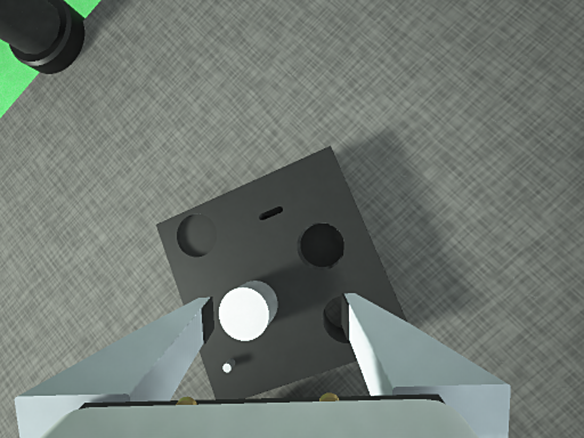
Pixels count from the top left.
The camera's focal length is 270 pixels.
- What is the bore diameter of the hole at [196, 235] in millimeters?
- 41 mm.
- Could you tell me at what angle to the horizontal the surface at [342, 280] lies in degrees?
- 0°.
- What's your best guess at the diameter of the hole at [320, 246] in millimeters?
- 41 mm.
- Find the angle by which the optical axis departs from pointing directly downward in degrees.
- 10°.
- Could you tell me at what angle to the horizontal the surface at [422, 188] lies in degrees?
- 0°.
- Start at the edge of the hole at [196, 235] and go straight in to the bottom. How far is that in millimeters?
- 5 mm.
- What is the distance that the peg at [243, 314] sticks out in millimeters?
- 31 mm.
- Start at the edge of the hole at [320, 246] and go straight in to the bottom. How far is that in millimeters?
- 23 mm.
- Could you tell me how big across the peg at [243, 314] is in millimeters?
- 40 mm.
